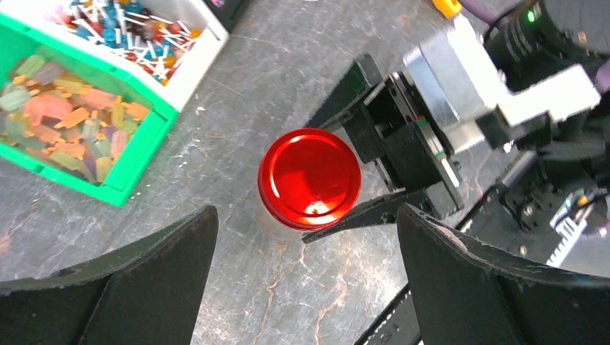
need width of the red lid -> 6.1 cm
